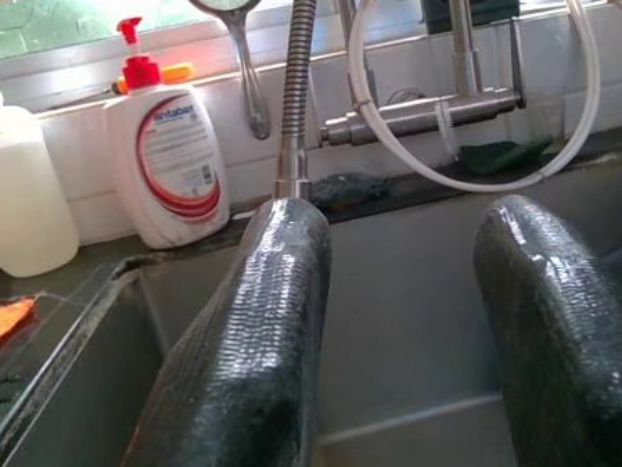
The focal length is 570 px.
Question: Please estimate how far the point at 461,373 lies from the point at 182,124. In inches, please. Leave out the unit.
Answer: 13.6

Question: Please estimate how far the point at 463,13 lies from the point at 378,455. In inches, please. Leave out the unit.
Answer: 15.9

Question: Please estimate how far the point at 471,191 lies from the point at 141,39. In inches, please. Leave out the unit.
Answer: 14.6

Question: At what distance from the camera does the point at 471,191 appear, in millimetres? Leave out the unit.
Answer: 468

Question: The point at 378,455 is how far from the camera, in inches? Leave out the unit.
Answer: 20.3

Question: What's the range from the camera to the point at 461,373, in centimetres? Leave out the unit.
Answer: 52.8

